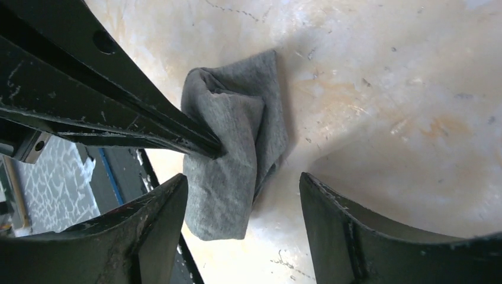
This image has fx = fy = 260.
Find the depth of the grey cloth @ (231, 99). Give it in cm. Tell me briefly. -> Roughly 13.2 cm from the viewpoint.
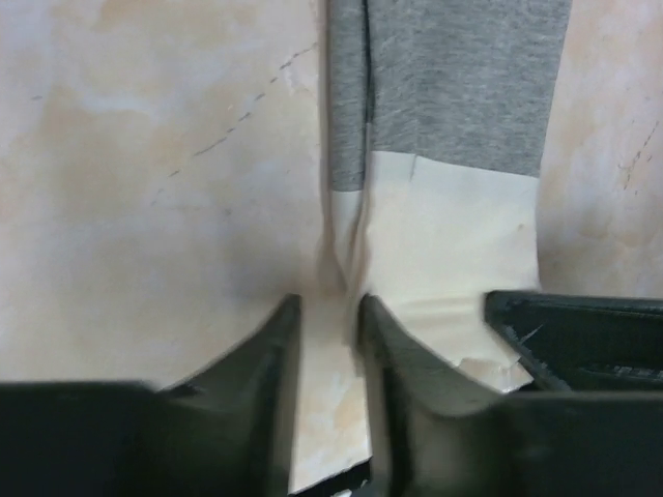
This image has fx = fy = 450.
Find the depth of the grey cloth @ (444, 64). Give it in cm. Tell me briefly. -> Roughly 14.3 cm from the viewpoint.
